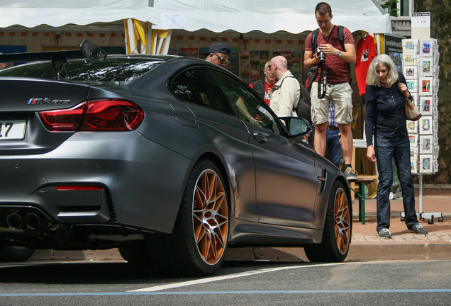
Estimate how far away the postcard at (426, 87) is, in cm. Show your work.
Opposite edges: (426, 77), (426, 95)
Physical size ~ 22.6 cm
Size in pixels = 95 - 77 = 18 px
Focal length ~ 830 px
Depth = focal length * physical size / size in pixels = 830 * 22.6 / 18 = 1042.1 cm
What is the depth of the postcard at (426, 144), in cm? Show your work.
Opposite edges: (426, 135), (426, 153)
Physical size ~ 23.9 cm
Size in pixels = 153 - 135 = 18 px
Depth = focal length * physical size / size in pixels = 830 * 23.9 / 18 = 1102.1 cm
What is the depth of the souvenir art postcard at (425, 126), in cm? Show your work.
Opposite edges: (425, 116), (425, 134)
Physical size ~ 23.2 cm
Size in pixels = 134 - 116 = 18 px
Depth = focal length * physical size / size in pixels = 830 * 23.2 / 18 = 1069.8 cm
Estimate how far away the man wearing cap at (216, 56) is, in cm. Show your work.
Opposite edges: (203, 53), (228, 63)
Physical size ~ 31.9 cm
Size in pixels = sqrt((228 - 203)**2 + (63 - 53)**2) = 27 px
Depth = focal length * physical size / size in pixels = 830 * 31.9 / 27 = 980.6 cm
